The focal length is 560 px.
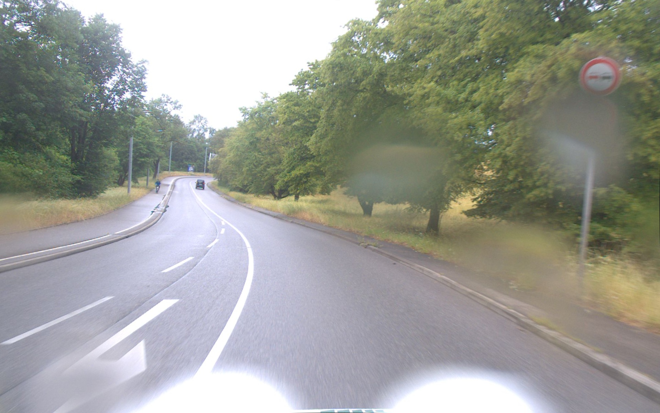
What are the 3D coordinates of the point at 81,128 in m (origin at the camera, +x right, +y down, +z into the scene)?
(-19.59, -5.51, 42.88)

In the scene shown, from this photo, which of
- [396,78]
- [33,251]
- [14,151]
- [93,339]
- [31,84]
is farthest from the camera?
[31,84]

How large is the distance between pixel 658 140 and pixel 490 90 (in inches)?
177

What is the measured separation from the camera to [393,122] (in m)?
22.6

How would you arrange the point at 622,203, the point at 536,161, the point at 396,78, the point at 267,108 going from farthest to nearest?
the point at 267,108, the point at 396,78, the point at 536,161, the point at 622,203

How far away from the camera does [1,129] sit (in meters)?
32.6

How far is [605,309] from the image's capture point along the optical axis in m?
7.50

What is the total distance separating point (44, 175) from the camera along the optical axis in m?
32.4

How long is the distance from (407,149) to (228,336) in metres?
16.8

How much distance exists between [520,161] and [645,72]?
302 cm

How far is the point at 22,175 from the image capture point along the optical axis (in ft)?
99.7

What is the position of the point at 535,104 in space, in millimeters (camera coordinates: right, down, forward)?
(4942, -2328, 13713)

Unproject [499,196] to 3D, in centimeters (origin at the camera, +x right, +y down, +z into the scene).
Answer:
(536, -23, 1809)

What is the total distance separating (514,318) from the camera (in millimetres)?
7454

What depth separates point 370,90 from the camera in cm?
2327

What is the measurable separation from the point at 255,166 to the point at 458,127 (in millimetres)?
58152

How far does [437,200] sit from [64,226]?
14737 millimetres

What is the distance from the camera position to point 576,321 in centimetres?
696

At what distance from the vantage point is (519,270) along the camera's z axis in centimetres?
1101

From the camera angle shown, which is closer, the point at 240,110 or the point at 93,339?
the point at 93,339

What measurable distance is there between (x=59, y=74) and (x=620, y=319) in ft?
118

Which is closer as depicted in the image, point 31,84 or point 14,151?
point 14,151

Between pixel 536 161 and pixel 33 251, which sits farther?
pixel 33 251
